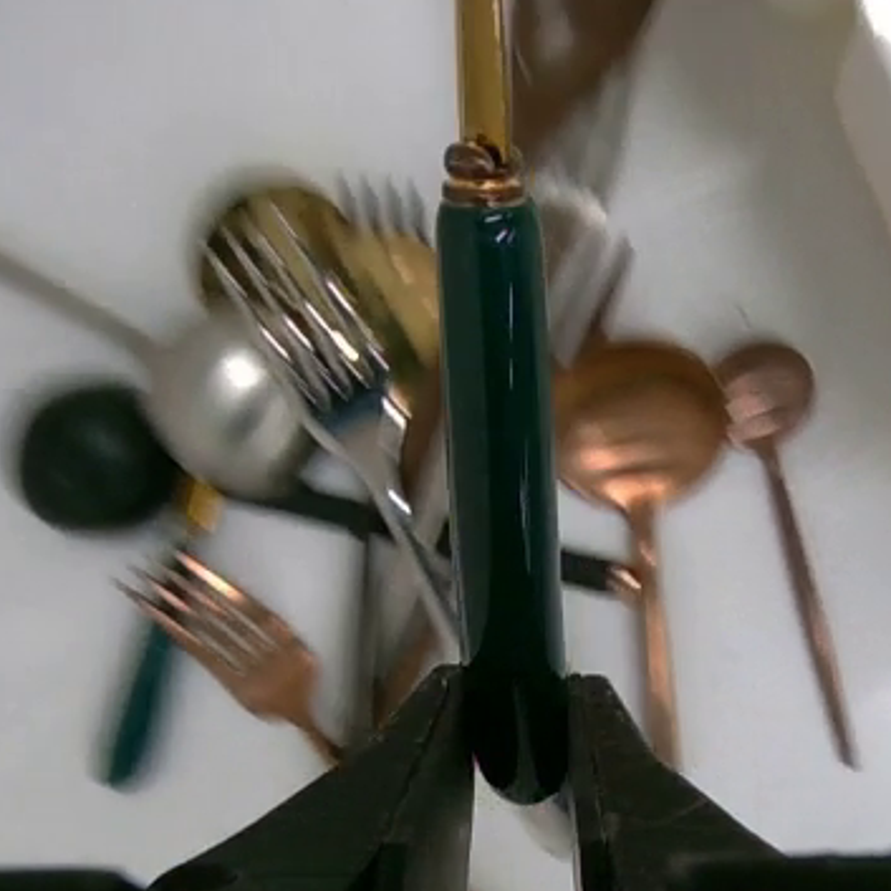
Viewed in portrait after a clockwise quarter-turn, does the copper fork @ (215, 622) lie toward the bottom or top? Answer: top
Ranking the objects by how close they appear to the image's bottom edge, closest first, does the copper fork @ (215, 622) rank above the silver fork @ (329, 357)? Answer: yes
